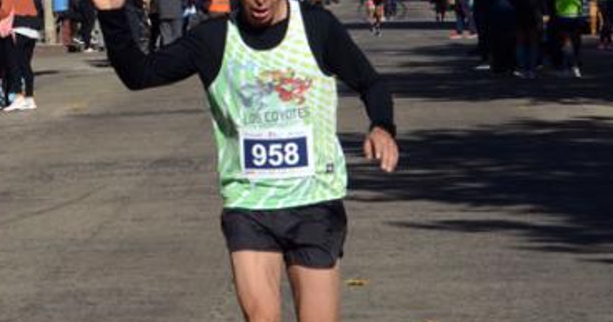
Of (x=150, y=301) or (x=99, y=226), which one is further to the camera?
(x=99, y=226)

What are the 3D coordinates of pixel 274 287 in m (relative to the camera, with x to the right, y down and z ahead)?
(-0.10, 0.39, 7.00)

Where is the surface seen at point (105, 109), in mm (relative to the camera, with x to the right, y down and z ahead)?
(-2383, -613, 26952)

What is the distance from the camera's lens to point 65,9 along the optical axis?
47577mm

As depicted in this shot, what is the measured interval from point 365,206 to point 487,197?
879 millimetres

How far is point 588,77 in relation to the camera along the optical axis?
29624mm

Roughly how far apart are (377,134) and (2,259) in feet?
20.8

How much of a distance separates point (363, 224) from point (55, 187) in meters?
3.89

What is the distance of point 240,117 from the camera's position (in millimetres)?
7021

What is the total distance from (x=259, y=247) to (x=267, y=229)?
62 mm

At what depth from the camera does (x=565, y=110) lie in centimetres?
2339

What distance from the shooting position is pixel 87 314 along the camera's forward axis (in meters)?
10.8

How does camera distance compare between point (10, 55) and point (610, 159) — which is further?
point (10, 55)

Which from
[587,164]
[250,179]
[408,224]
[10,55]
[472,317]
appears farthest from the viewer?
[10,55]

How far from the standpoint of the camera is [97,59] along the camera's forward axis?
1681 inches

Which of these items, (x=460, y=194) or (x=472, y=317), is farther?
(x=460, y=194)

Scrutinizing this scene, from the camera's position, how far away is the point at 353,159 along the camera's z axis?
61.8ft

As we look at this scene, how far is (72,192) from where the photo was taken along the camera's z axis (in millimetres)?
16855

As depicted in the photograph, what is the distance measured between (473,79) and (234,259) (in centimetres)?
2293

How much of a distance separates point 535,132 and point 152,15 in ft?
61.8

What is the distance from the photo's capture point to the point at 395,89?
27.9m

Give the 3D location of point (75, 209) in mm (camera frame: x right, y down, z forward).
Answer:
(-1592, 333, 15670)

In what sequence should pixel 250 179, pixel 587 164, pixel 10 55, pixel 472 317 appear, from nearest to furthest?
pixel 250 179, pixel 472 317, pixel 587 164, pixel 10 55
